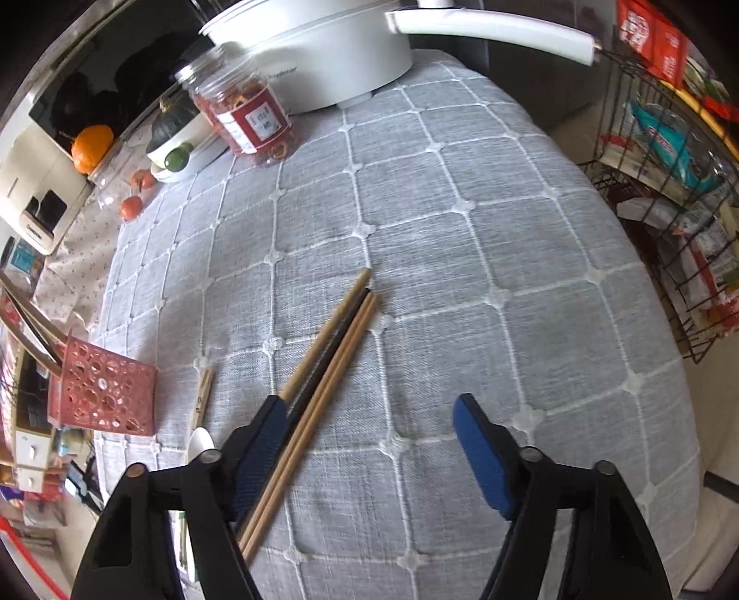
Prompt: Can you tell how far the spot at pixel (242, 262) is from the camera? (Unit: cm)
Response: 21.2 centimetres

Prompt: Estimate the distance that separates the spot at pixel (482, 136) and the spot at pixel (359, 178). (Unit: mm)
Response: 114 millimetres

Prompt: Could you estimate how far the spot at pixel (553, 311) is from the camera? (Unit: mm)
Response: 139 millimetres

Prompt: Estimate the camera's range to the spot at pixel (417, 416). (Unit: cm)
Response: 14.3 centimetres

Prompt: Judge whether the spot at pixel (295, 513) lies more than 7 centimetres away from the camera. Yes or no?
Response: Yes

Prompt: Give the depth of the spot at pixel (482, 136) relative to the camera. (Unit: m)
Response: 0.190 metres

